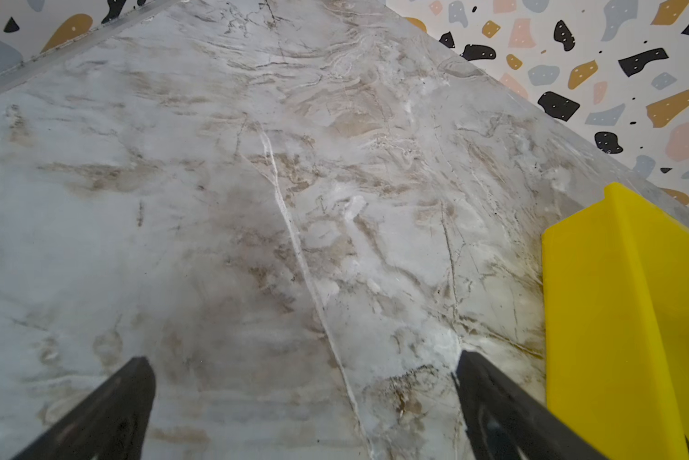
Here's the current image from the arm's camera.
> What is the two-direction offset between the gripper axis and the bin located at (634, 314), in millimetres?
211 right, then 62 down
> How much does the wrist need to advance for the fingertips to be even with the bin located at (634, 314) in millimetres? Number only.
80
